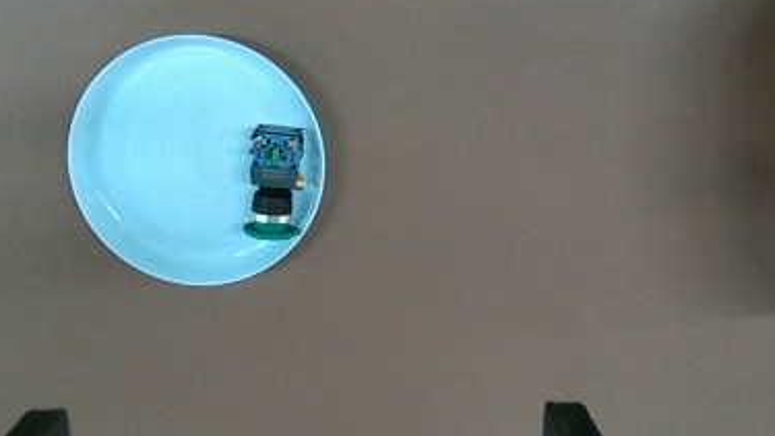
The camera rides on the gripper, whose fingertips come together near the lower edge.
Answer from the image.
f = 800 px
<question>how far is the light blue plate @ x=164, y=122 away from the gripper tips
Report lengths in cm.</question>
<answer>43.7</answer>
